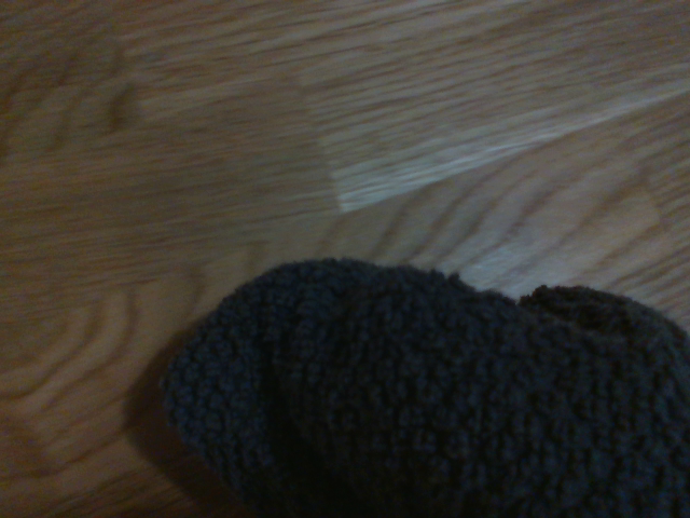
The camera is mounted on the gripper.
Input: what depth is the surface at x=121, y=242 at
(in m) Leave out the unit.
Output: 0.193
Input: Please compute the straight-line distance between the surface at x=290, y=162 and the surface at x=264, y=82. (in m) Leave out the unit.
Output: 0.028
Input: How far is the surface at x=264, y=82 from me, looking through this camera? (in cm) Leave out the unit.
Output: 20.9
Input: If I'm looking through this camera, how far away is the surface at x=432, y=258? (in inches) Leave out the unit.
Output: 7.9
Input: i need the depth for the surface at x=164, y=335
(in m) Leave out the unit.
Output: 0.188
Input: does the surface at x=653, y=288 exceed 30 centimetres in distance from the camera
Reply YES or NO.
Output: NO.
